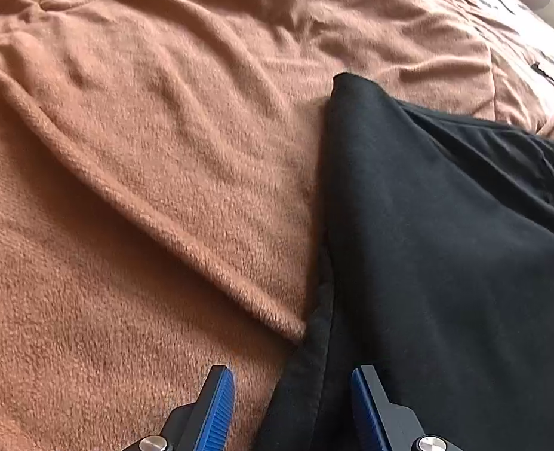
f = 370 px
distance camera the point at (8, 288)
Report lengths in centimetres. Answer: ~11.2 cm
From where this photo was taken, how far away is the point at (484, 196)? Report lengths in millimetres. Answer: ~216 mm
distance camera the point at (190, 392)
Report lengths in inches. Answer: ~4.6 in
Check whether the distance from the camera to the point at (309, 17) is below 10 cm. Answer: No
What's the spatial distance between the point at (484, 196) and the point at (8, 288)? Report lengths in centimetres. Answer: ~26.4 cm
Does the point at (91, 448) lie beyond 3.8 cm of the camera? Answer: Yes
